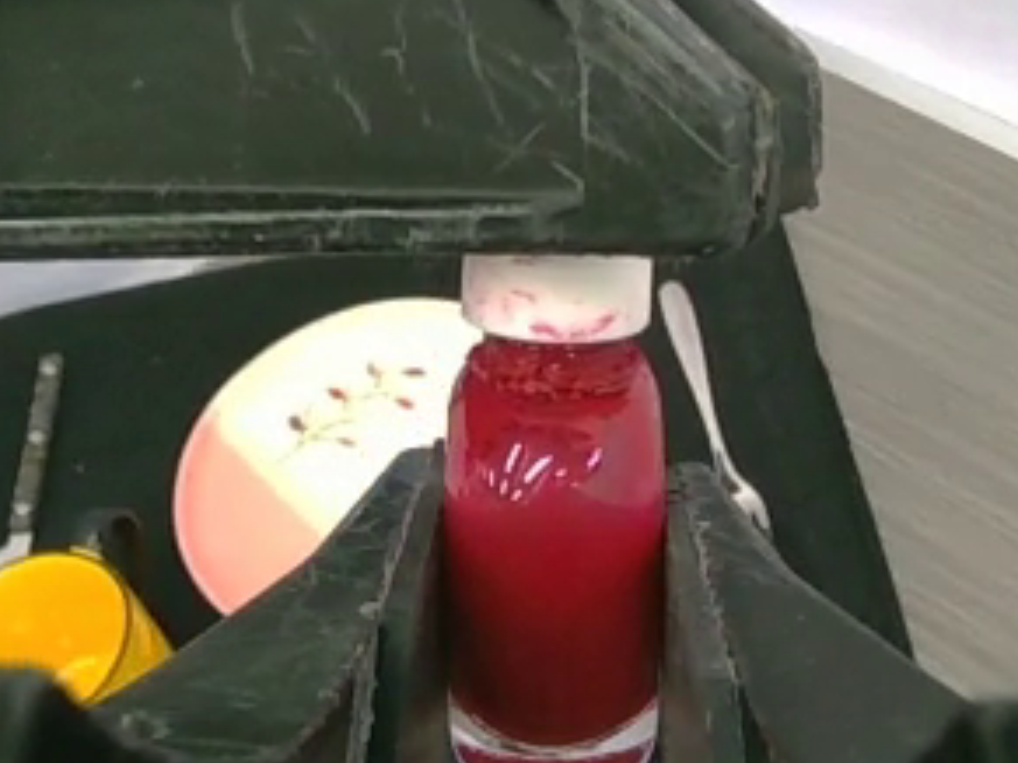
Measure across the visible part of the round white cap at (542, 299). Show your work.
Physical size: about 1.7 cm
Edges: (463, 299), (652, 299)
Size in the image = 652 - 463 = 189 px
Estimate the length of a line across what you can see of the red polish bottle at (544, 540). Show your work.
Physical size: about 1.9 cm
Edges: (446, 540), (662, 540)
Size in the image = 662 - 446 = 216 px
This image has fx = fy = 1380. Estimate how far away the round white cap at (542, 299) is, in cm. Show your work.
Depth = focal length * physical size / size in the image = 1380 * 1.7 / 189 = 12.4 cm
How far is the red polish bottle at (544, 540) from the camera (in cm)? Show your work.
Depth = focal length * physical size / size in the image = 1380 * 1.9 / 216 = 12.1 cm
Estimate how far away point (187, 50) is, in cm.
11.1
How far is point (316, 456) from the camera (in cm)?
70.0
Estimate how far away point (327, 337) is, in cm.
74.8
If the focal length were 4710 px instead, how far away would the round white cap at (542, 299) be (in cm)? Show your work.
Depth = focal length * physical size / size in the image = 4710 * 1.7 / 189 = 42.4 cm
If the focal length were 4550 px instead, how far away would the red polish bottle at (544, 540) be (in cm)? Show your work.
Depth = focal length * physical size / size in the image = 4550 * 1.9 / 216 = 40.0 cm
